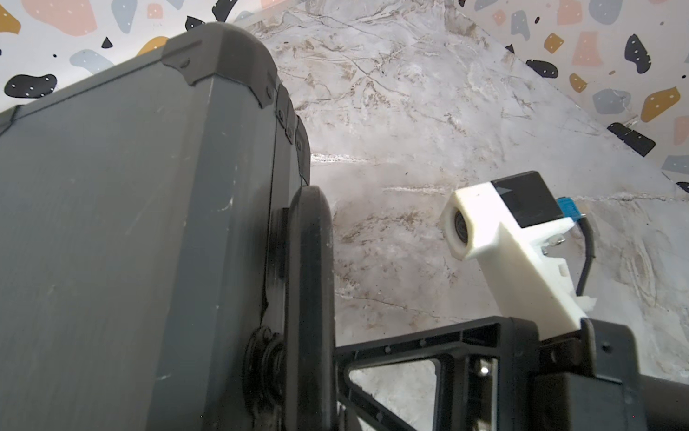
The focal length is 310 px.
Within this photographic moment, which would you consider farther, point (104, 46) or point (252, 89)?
point (104, 46)

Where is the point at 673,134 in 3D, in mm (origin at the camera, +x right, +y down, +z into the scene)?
(398, -89, 445)

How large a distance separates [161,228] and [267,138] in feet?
0.208

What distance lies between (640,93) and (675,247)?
0.608 feet

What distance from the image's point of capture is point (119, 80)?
150 millimetres

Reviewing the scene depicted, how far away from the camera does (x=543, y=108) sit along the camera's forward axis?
1.472 feet

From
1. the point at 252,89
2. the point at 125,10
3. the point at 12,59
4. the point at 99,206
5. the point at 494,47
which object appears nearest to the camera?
the point at 99,206

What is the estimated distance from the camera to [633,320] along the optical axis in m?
0.329

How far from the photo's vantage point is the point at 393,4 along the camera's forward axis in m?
0.496

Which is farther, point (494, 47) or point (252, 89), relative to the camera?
point (494, 47)

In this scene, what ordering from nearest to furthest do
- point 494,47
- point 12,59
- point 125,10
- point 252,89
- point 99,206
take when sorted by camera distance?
point 99,206 → point 252,89 → point 12,59 → point 125,10 → point 494,47

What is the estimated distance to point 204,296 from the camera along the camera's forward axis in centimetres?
8.5

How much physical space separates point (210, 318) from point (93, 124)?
12.0cm

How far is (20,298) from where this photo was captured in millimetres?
106

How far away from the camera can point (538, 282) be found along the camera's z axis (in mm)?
144

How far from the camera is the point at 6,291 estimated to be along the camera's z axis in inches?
4.36

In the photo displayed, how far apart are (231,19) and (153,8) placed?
99 millimetres

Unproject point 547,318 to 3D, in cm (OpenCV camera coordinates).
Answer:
(8.5, 4.2, 14.0)

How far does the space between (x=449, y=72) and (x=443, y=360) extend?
0.397 metres

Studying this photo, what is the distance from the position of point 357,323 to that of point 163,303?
0.688ft

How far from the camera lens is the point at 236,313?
0.092 meters

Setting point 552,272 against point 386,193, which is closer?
point 552,272

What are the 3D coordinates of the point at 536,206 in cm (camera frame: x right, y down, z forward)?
(9.2, -0.3, 16.6)
